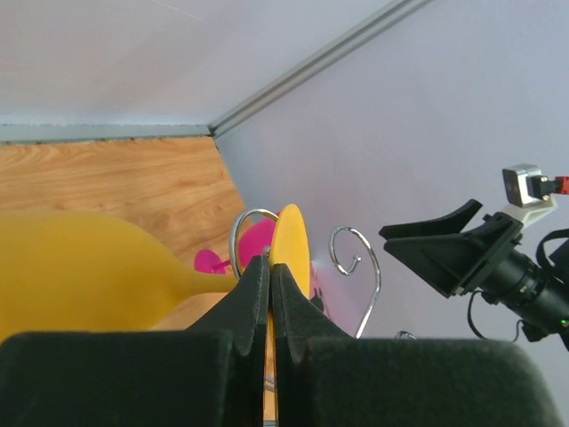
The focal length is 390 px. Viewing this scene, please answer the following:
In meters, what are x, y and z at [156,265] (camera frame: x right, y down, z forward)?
(-0.046, 0.019, 0.135)

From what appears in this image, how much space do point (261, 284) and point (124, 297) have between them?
50mm

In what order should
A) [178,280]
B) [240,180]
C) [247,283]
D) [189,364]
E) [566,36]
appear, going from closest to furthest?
[189,364] < [247,283] < [178,280] < [566,36] < [240,180]

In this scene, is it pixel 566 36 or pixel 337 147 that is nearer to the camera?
pixel 566 36

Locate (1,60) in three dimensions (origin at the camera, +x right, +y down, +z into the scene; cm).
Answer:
(-27.0, -14.6, 35.3)

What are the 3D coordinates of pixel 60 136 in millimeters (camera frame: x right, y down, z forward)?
(-308, -106, 513)

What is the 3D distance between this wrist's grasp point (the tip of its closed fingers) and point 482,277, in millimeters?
315

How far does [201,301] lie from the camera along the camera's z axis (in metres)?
0.605

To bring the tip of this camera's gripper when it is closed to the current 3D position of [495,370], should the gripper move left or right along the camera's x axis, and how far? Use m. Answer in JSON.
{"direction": "right", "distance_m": 0.024}

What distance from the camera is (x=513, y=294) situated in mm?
401

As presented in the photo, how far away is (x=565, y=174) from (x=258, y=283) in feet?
2.359

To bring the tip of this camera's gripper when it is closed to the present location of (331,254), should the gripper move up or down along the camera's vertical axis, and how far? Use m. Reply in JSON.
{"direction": "down", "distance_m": 0.066}

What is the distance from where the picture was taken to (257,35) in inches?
21.95

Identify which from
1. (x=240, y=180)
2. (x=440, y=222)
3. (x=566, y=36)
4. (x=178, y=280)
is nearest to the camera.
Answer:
(x=178, y=280)

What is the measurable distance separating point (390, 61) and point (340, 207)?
294 millimetres

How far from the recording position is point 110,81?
1.594 feet

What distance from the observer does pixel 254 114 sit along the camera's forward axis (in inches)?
32.86

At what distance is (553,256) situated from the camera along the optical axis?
40.5 centimetres

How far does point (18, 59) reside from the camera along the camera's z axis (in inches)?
14.33

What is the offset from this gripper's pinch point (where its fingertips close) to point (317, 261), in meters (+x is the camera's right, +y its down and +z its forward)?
(0.079, 0.088, 0.708)

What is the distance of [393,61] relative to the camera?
709 millimetres

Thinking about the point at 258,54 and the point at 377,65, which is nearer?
the point at 258,54

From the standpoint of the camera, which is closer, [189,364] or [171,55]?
[189,364]

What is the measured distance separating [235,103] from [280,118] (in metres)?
0.100

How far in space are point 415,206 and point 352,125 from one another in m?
0.200

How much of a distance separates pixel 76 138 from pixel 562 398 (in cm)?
91.5

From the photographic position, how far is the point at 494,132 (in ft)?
2.206
